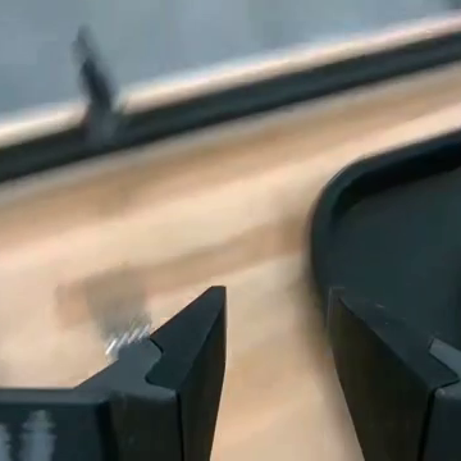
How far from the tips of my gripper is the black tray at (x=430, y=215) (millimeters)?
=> 203 mm
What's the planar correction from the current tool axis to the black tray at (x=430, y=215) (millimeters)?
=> right: 113 mm, down: 27 mm
